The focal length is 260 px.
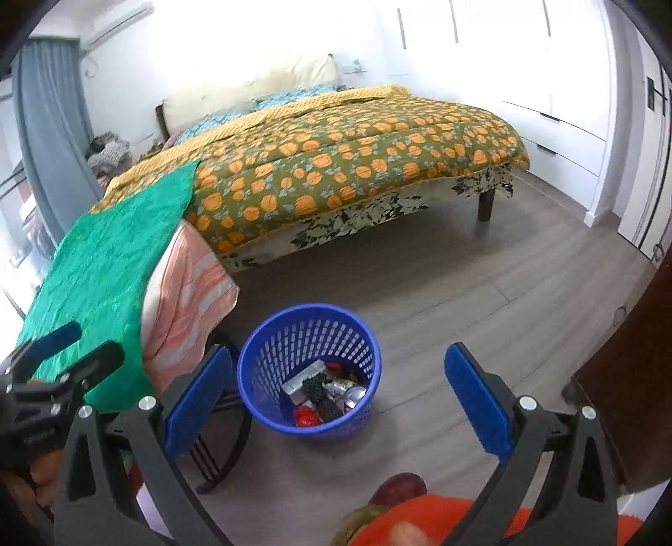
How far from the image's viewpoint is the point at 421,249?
961 mm

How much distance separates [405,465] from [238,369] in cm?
43.0

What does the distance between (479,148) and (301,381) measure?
34.13 inches

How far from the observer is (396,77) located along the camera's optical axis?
2.070 m

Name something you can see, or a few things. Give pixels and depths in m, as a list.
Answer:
- grey wood floor (462,286): 0.801 m
- pink striped cloth (189,290): 0.383 m
- shoe (399,487): 0.378 m
- bed (345,160): 0.622 m
- stand (240,446): 0.533 m

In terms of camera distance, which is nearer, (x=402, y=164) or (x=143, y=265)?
(x=143, y=265)

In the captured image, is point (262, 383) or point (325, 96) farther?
point (325, 96)

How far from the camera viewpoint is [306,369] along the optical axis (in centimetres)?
60.0

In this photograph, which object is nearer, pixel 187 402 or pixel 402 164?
pixel 187 402

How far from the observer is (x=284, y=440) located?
545 millimetres

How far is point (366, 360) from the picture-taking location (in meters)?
0.514

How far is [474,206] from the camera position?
3.702 ft

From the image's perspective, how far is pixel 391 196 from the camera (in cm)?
77.3

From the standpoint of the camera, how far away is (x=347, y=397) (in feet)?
1.675

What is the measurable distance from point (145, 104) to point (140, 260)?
2590 millimetres

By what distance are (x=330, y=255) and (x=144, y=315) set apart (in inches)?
31.69

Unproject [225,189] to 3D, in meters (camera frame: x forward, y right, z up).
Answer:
(0.593, -0.281, 0.225)

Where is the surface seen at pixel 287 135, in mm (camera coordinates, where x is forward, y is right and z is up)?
(776, -164, 486)
